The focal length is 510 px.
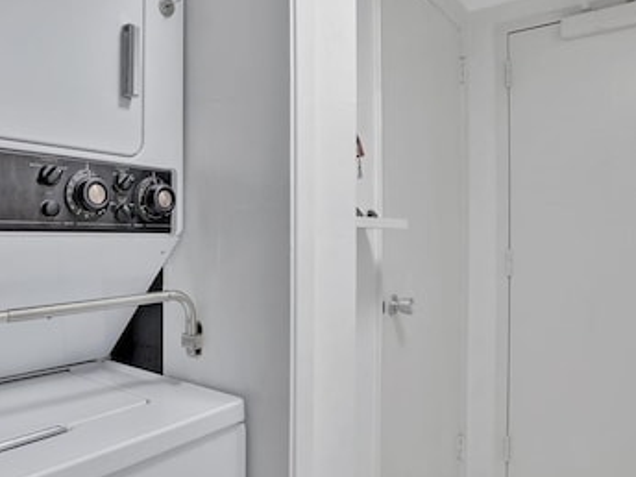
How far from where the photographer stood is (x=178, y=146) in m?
1.20

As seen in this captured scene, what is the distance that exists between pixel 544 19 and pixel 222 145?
2.18 m

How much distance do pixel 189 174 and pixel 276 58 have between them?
343 millimetres

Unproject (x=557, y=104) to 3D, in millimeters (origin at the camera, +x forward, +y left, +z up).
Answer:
(2672, -1104, 634)

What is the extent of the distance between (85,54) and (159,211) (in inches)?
14.3

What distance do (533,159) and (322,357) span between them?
200cm

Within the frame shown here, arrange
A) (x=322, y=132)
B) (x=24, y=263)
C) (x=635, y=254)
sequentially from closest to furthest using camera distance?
(x=24, y=263)
(x=322, y=132)
(x=635, y=254)

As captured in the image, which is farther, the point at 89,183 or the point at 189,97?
the point at 189,97

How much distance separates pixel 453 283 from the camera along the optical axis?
2.71 metres

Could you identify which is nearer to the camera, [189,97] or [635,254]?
[189,97]

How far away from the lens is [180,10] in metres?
1.21

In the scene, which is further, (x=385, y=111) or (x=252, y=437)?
(x=385, y=111)

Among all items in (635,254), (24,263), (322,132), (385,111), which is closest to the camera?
(24,263)

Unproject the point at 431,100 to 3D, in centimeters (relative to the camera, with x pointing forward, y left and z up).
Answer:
(243, -48, 62)

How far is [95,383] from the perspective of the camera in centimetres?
111

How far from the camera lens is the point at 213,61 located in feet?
3.83

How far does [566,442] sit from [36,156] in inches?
106

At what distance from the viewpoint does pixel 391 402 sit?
2.03 metres

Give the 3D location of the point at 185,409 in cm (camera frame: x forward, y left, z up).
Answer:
(98, 27, -35)

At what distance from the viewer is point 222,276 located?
1132 millimetres

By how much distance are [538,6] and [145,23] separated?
2220 millimetres

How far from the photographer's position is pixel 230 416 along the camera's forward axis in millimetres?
1028

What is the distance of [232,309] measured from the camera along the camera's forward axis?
111 centimetres
